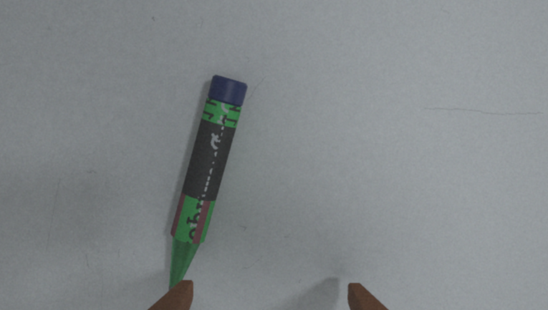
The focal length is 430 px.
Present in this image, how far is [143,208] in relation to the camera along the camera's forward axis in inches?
8.35

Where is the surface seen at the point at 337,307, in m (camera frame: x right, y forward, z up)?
(0.028, 0.190, -0.067)

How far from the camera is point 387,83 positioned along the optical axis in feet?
0.589

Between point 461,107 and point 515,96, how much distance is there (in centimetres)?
1.9

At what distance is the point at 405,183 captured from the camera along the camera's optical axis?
0.180 metres

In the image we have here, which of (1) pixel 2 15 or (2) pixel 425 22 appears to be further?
(1) pixel 2 15

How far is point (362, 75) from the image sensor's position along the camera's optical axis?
7.16 inches

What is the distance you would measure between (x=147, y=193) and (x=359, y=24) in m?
0.127

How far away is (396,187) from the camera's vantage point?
181mm

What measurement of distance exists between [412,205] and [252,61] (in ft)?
0.306

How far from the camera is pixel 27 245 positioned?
9.11 inches

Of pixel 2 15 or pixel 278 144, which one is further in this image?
pixel 2 15

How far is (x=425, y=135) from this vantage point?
177 mm

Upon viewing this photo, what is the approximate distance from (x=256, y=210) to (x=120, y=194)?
7.2 cm

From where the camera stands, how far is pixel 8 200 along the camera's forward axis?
233 mm

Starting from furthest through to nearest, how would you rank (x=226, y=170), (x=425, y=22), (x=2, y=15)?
1. (x=2, y=15)
2. (x=226, y=170)
3. (x=425, y=22)

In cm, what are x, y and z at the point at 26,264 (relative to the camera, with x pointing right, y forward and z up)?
(-13.4, 23.2, -5.9)
